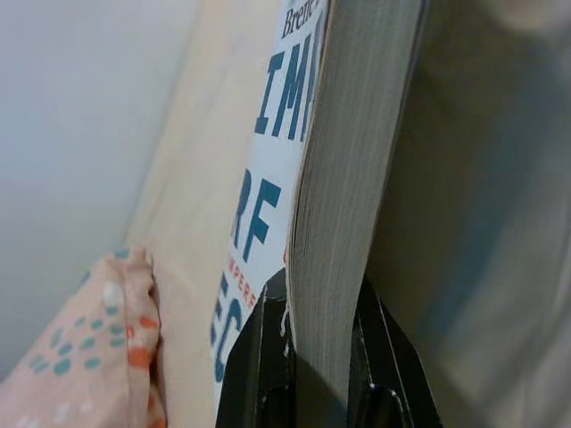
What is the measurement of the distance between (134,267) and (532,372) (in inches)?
18.78

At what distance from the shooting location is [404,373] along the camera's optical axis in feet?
0.22

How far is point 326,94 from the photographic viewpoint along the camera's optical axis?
0.07m

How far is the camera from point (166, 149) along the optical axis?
0.71m

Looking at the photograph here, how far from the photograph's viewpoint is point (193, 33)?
0.86 meters

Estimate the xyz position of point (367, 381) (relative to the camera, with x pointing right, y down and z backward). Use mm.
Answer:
(14, 30, -65)

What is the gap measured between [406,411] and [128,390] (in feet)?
0.86

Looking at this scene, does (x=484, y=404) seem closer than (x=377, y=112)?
No

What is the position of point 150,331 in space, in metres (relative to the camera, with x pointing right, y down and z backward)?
(-0.133, 0.114, -0.350)

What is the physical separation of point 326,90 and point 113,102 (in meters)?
0.88

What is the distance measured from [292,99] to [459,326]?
0.312 feet

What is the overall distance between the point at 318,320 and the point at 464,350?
0.176ft

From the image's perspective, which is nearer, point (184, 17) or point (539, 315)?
point (539, 315)

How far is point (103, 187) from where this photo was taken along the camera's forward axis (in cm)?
82.5

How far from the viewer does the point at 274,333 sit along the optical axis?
7.0 centimetres

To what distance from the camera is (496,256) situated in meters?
0.10

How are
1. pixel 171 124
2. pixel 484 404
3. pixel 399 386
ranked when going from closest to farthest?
1. pixel 399 386
2. pixel 484 404
3. pixel 171 124

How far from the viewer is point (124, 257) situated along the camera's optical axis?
1.708 ft

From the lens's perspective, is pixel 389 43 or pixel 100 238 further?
pixel 100 238

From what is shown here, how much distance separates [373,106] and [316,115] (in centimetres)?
1.1

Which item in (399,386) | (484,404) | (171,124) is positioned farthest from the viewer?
(171,124)

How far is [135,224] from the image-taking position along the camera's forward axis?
0.78 meters

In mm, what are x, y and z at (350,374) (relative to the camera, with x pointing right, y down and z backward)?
(13, 33, -73)
